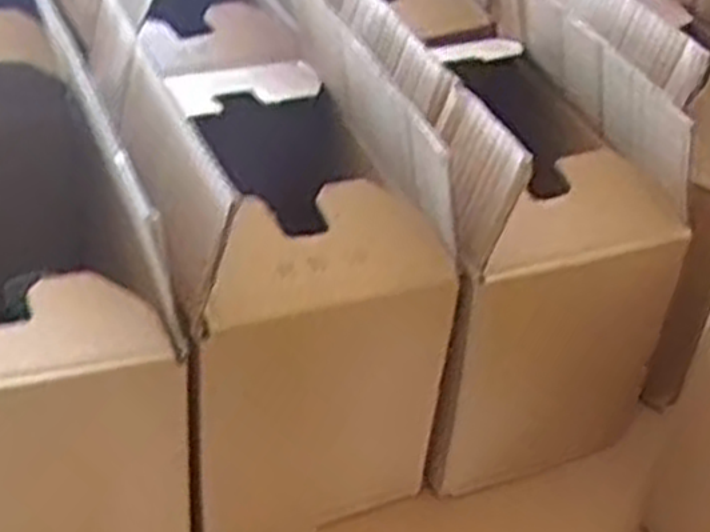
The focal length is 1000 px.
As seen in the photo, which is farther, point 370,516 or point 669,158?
point 370,516

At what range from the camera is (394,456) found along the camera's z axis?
55.1 cm

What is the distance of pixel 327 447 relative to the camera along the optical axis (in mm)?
530

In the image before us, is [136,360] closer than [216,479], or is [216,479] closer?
[136,360]

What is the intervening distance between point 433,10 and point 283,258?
342mm

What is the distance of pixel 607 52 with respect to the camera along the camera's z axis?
548 mm

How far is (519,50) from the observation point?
0.650 metres

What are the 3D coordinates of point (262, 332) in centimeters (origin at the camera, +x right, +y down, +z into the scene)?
(-4.1, 3.1, 45.3)

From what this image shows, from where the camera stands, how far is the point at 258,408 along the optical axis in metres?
0.490

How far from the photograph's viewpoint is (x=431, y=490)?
22.44 inches

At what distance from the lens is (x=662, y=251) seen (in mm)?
526

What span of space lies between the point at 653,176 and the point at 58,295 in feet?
0.993

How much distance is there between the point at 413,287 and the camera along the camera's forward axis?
476mm

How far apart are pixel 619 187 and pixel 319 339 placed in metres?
0.180

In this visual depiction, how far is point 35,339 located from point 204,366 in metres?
0.072

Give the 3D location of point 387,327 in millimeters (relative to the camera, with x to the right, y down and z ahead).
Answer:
(16, 31, 490)

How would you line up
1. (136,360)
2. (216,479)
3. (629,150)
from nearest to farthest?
(136,360), (216,479), (629,150)

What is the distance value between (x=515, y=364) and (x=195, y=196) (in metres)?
0.203

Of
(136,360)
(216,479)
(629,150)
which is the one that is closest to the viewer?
(136,360)

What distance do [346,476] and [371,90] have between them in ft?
0.671

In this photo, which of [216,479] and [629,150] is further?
[629,150]

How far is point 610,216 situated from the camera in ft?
1.714

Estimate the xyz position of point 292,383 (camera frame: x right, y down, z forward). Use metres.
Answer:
(-0.030, 0.058, 0.491)
